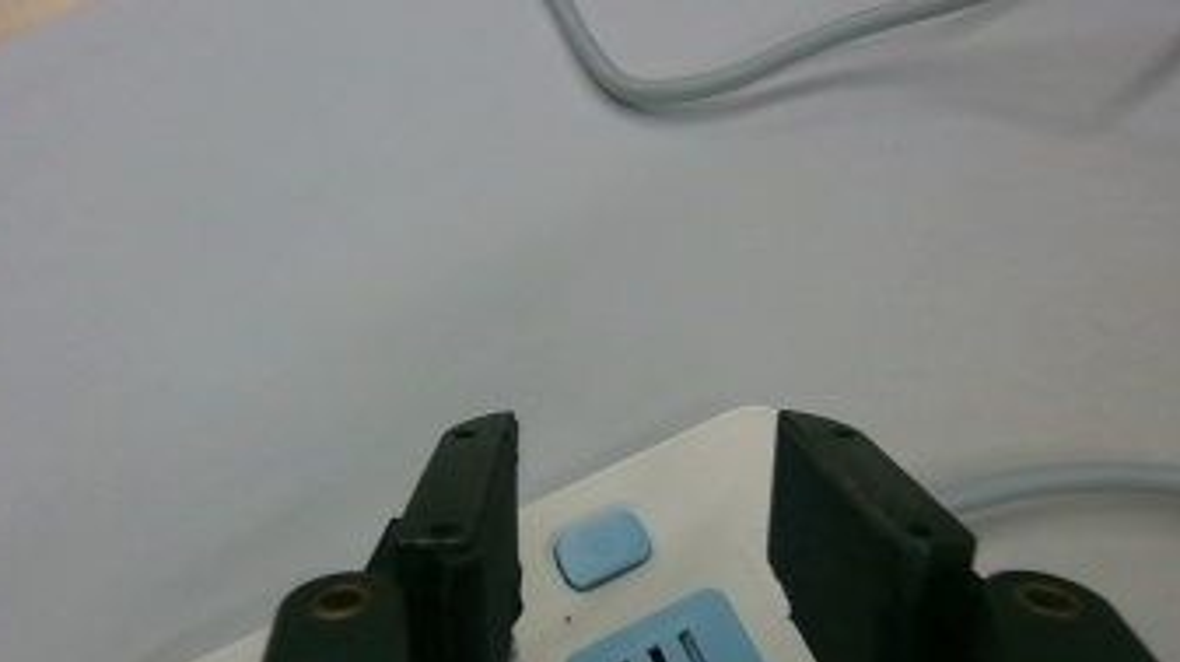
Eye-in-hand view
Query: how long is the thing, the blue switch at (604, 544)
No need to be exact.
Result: 2 cm
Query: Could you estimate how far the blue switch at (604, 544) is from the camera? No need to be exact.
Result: 15 cm
